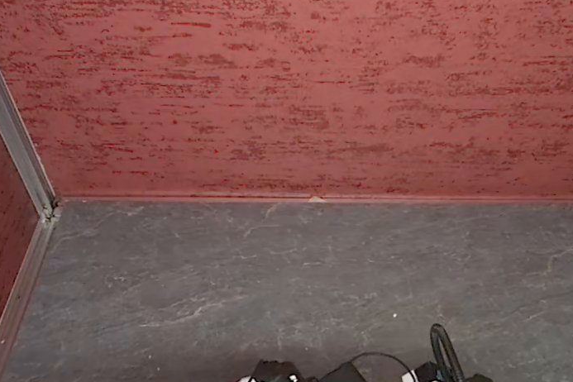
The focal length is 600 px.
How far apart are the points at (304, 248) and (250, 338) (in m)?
0.22
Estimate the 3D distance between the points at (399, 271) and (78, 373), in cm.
59.8
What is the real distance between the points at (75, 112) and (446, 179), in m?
0.73
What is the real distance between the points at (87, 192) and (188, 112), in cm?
33.3
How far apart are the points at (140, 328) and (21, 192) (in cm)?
41.1
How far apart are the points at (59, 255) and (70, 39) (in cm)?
40.6
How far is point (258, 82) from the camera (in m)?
1.05
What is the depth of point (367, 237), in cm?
118.5
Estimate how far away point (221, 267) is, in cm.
113.7
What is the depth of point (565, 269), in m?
1.13
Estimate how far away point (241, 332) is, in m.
1.05
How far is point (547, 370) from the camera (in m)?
1.00
